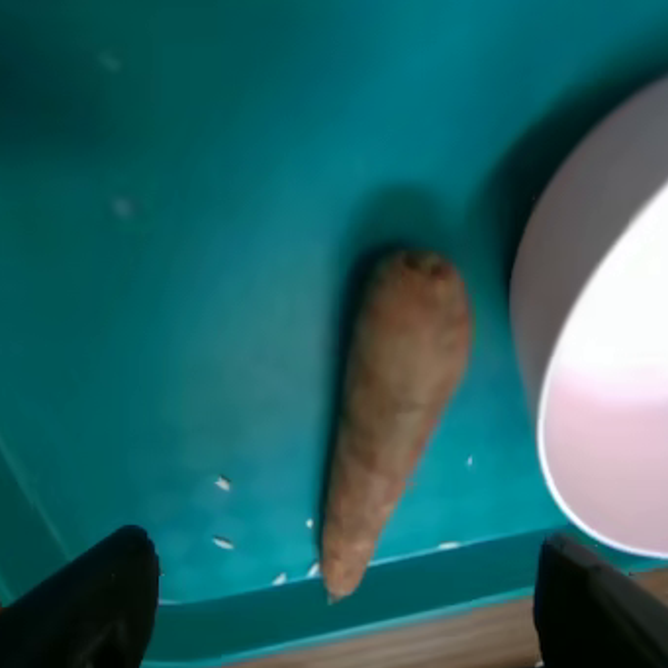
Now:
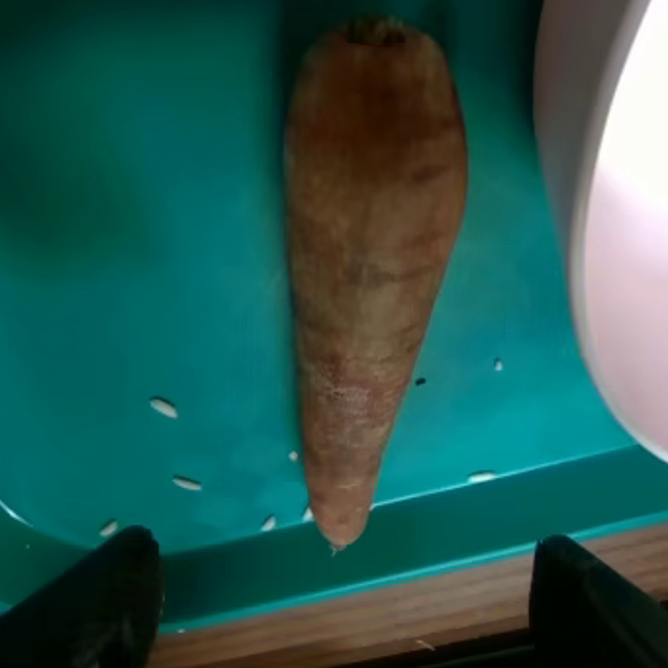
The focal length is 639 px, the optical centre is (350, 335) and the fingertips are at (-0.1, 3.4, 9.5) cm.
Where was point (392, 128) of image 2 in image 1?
[435, 321]
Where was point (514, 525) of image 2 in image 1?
[465, 585]
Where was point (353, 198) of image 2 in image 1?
[405, 359]
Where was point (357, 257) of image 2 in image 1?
[401, 394]
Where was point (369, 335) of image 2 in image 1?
[399, 442]
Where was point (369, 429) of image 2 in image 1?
[383, 505]
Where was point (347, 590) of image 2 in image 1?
[332, 637]
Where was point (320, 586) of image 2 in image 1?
[310, 633]
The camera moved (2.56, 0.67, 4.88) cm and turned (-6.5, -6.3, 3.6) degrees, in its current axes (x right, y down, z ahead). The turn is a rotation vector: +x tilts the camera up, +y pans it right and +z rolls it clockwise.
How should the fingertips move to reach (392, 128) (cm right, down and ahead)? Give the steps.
In image 1: (435, 321)
Lens distortion: small
Corrected for the turn = (435, 321) rotated by (6.5, 6.3, -3.6) degrees = (506, 239)
Disparity in x = 506 - 392 = 114 px
Pixels from centre = 506 - 350 = 156 px
Depth = (focal length * move right - pixels from centre * move ahead) / disparity = (639 * 2.56 - 156 * 4.88) / 114 = (1635.84 - 761.28) / 114 = 874.56 / 114 = 7.7 cm
Right of the camera = (x - centre x) * depth / focal length = (392 - 350) * 7.7 / 639 = 0.5 cm
Down from the camera = (y - centre y) * depth / focal length = (128 - 335) * 7.7 / 639 = -2.5 cm
From the fingertips = (right, down, depth) - fingertips = (0.5, -2.5, 7.7) - (-0.1, 3.4, 9.5) = (0.6, -5.9, -1.8) cm
Between the fingers? no
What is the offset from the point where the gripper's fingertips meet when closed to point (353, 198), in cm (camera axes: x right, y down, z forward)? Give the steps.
In image 1: (405, 359)
Lens distortion: small
Corrected for the turn = (405, 359) rotated by (6.5, 6.3, -3.6) degrees = (476, 280)
Disparity in x = 476 - 353 = 123 px
Pixels from centre = 476 - 350 = 126 px
Depth = (focal length * move right - pixels from centre * move ahead) / disparity = (639 * 2.56 - 126 * 4.88) / 123 = (1635.84 - 614.88) / 123 = 1020.96 / 123 = 8.3 cm
Right of the camera = (x - centre x) * depth / focal length = (353 - 350) * 8.3 / 639 = 0.0 cm
Down from the camera = (y - centre y) * depth / focal length = (198 - 335) * 8.3 / 639 = -1.8 cm
From the fingertips = (right, down, depth) - fingertips = (0.0, -1.8, 8.3) - (-0.1, 3.4, 9.5) = (0.1, -5.2, -1.2) cm
Between the fingers? no
